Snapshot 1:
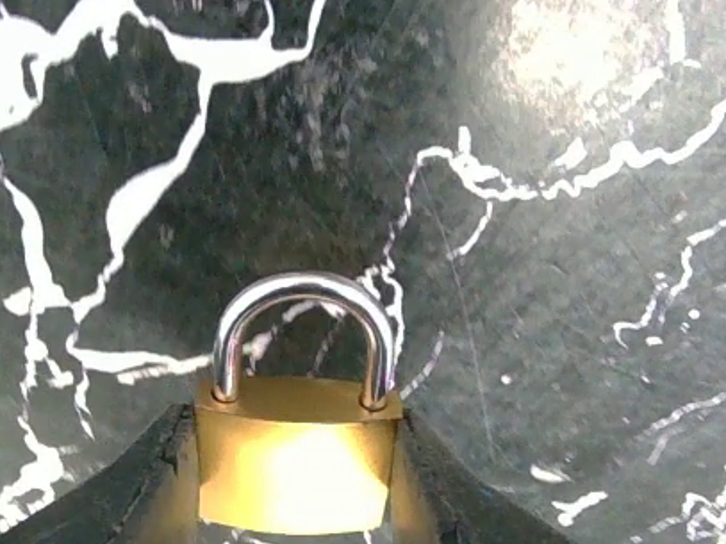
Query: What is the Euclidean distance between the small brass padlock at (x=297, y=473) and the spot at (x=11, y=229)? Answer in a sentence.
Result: The small brass padlock at (x=297, y=473) and the spot at (x=11, y=229) sit about 2.7 inches from each other.
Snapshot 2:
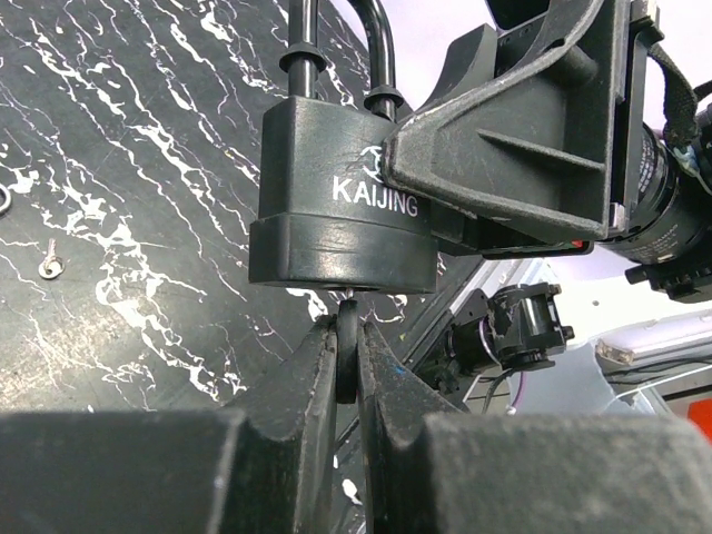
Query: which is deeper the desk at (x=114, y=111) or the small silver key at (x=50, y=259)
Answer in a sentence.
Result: Of the desk at (x=114, y=111) and the small silver key at (x=50, y=259), the one farther from the camera is the desk.
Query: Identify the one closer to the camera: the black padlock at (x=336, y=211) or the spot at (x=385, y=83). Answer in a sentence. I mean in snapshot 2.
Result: Of the black padlock at (x=336, y=211) and the spot at (x=385, y=83), the one in front from the camera's view is the black padlock at (x=336, y=211).
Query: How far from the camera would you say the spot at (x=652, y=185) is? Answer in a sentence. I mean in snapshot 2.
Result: By my estimate, the spot at (x=652, y=185) is 8.1 inches from the camera.
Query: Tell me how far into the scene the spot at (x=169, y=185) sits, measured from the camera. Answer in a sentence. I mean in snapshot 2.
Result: The photo places the spot at (x=169, y=185) at a depth of 18.1 inches.
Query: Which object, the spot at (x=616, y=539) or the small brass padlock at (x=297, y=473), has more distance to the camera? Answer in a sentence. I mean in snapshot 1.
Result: For the spot at (x=616, y=539) versus the small brass padlock at (x=297, y=473), the deeper object is the spot at (x=616, y=539).
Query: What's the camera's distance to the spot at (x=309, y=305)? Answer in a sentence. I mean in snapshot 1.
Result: The spot at (x=309, y=305) appears at a camera distance of 5.8 inches.
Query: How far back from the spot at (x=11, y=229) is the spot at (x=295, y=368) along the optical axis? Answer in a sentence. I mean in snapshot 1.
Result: Subtracting the depth of the spot at (x=11, y=229) from that of the spot at (x=295, y=368) gives 0.9 inches.
